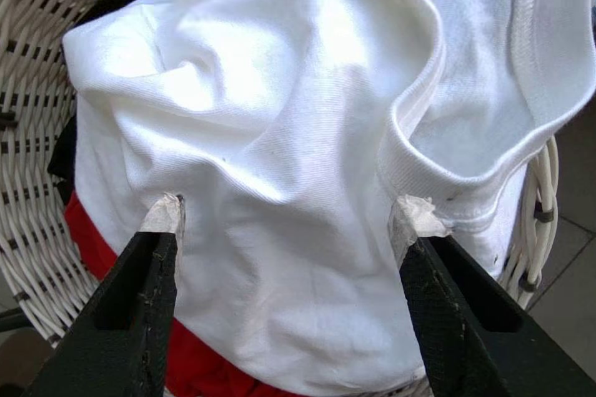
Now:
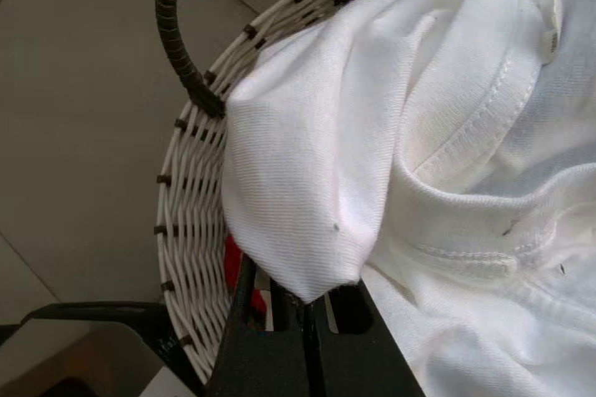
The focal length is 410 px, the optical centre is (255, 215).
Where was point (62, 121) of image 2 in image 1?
out of view
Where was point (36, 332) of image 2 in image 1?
out of view
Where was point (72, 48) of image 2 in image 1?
out of view
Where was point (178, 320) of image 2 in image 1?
[41, 323]
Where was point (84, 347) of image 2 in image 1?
[5, 356]
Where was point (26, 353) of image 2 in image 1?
out of view
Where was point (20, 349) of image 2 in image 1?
out of view
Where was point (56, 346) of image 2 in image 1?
out of view
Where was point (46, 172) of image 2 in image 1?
out of view
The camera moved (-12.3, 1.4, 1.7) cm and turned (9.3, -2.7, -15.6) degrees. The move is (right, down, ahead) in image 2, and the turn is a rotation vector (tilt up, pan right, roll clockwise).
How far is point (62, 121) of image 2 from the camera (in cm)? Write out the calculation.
Same point in image 1: out of view, so can't triangulate
Depth by eye ≈ 72.3 cm
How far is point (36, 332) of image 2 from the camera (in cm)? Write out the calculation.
Same point in image 1: out of view, so can't triangulate
Depth by eye ≈ 45.5 cm
